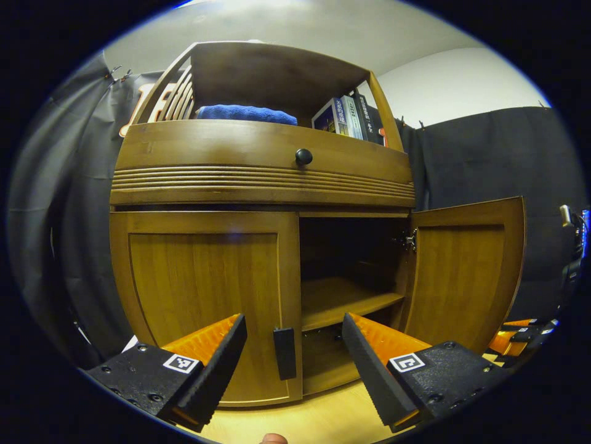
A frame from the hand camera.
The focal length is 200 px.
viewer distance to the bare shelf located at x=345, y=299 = 39 cm.
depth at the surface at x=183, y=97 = 42 cm.
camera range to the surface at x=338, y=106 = 48 cm.
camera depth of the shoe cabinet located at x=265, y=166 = 26 cm.
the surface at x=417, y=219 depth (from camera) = 34 cm.
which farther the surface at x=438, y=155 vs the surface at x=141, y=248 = The surface at x=438, y=155.
